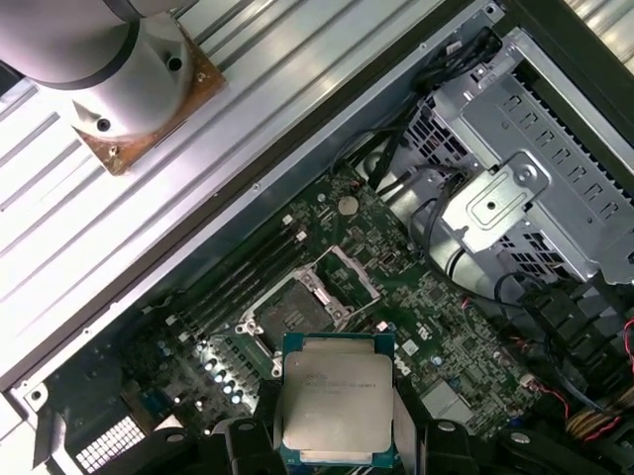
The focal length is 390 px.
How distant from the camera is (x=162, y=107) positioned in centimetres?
38.9

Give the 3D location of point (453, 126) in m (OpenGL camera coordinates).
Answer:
(0.111, 0.093, -0.315)

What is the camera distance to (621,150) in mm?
243

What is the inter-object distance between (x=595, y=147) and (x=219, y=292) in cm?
34.9

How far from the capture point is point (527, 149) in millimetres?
310

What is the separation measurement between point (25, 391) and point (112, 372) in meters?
0.09

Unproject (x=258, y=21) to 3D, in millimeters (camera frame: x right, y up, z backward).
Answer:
(-62, 242, -428)

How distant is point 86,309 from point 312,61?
330mm

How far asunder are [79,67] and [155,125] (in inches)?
3.93

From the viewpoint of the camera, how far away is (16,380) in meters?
0.24

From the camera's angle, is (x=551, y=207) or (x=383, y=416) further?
(x=551, y=207)

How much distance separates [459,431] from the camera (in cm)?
10.6

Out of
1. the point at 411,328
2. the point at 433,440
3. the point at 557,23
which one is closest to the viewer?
the point at 433,440

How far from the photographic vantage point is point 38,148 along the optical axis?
1.391 feet

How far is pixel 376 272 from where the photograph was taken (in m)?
0.39

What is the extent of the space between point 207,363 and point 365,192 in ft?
0.75

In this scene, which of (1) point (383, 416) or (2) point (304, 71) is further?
(2) point (304, 71)

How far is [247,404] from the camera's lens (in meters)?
0.38

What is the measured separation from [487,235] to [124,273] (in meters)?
0.26

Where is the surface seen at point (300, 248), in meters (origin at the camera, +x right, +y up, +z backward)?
(-0.014, -0.007, -0.388)

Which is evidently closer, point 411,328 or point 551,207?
point 551,207

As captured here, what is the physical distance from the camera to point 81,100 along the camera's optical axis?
1.123 ft

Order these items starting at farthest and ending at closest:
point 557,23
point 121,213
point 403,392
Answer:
point 121,213, point 557,23, point 403,392
